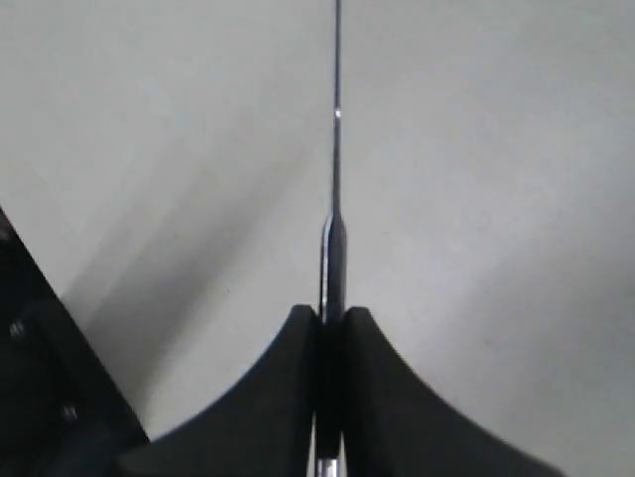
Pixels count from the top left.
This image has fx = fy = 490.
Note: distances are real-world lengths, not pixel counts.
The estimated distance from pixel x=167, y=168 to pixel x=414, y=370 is 8.3in.
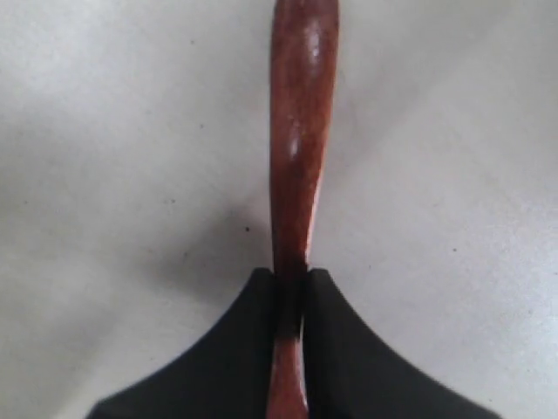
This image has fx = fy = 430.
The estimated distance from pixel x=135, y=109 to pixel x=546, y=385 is 6.8in.
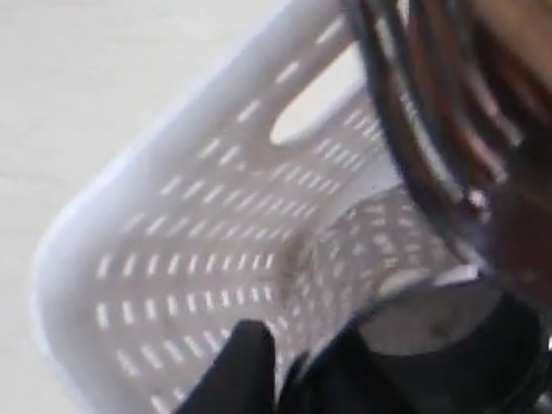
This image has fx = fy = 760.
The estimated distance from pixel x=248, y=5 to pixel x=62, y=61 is 2.4in.
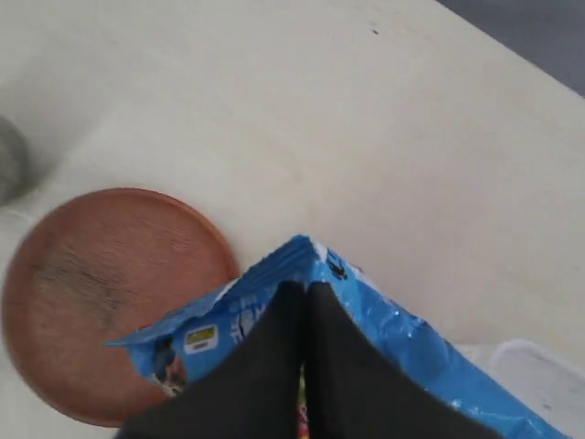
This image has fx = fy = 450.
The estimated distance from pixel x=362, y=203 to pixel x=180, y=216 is 5.5in.
